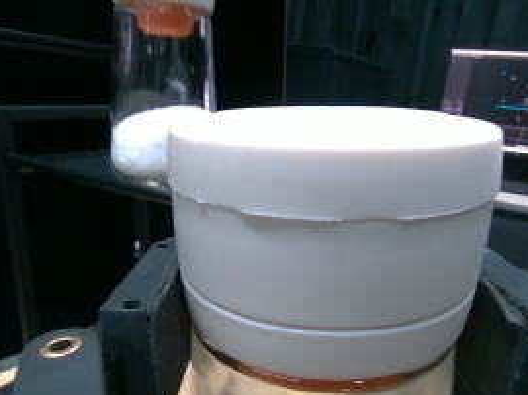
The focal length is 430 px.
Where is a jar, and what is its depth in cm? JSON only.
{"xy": [163, 51], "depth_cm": 20.6}
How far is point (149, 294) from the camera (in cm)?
7.5
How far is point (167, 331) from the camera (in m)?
0.076
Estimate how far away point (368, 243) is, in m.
0.059
